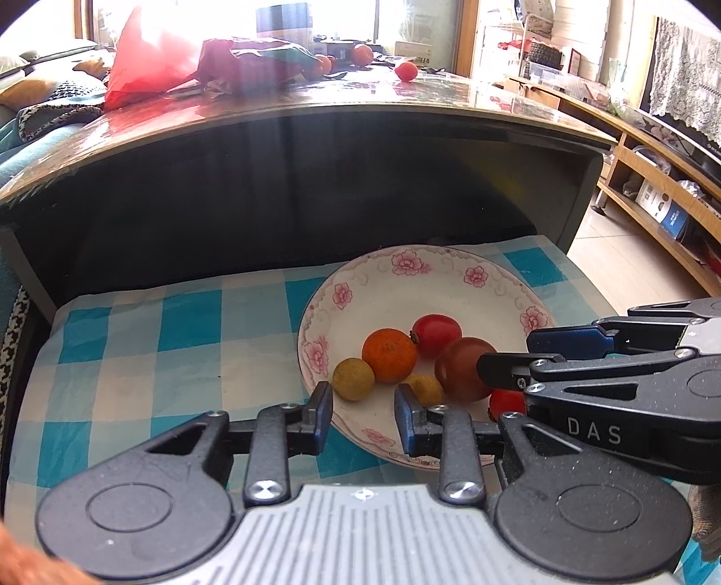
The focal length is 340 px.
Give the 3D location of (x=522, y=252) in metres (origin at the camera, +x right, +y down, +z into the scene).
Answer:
(0.172, -0.065, 0.330)

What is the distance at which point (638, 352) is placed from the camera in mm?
125

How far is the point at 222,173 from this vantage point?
213mm

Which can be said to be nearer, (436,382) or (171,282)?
(436,382)

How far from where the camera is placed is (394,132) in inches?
8.78

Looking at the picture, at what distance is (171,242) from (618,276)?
41.78 inches

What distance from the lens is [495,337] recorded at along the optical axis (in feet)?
0.790

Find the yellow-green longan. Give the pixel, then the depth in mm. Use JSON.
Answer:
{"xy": [353, 379], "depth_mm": 193}

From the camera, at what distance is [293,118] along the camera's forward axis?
0.194m

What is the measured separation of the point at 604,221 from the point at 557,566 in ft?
4.478

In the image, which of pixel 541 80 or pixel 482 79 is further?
pixel 482 79

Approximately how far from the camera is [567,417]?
87 mm

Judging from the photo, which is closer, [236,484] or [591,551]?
[591,551]

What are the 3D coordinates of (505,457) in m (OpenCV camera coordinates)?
(0.040, 0.041, 0.082)

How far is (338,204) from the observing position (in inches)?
10.36

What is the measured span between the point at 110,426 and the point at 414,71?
0.459m

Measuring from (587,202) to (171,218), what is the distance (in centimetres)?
45.0

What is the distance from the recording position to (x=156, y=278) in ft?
0.861
